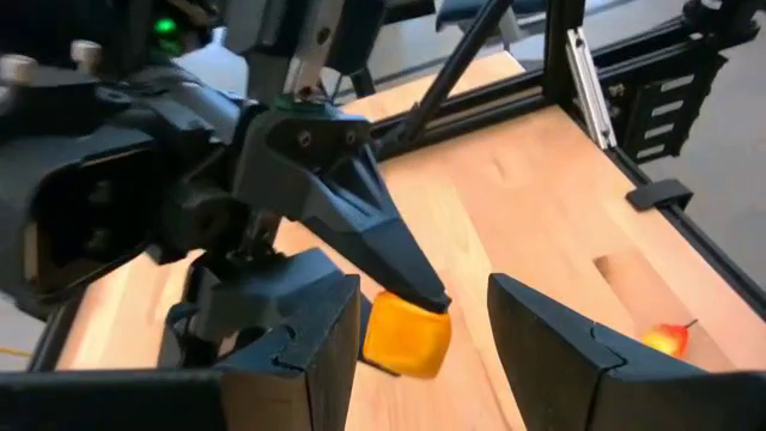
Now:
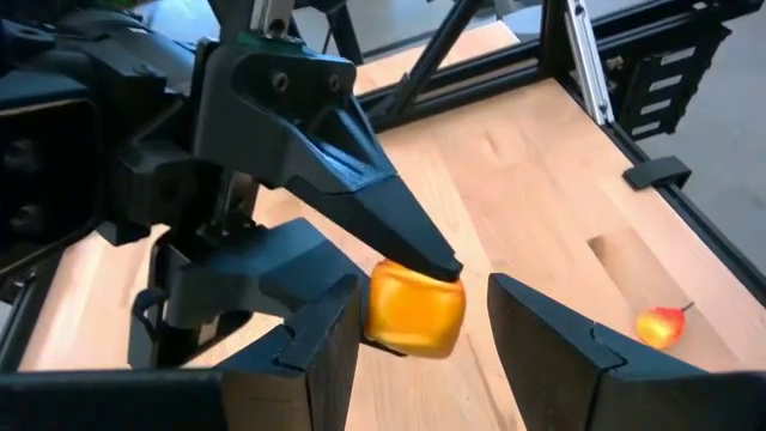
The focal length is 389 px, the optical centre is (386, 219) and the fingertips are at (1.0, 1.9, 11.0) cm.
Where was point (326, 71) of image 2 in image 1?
[344, 129]
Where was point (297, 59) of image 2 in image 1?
[321, 121]
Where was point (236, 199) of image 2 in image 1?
[262, 230]
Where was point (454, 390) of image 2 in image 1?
[466, 407]
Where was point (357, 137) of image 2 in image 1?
[367, 183]
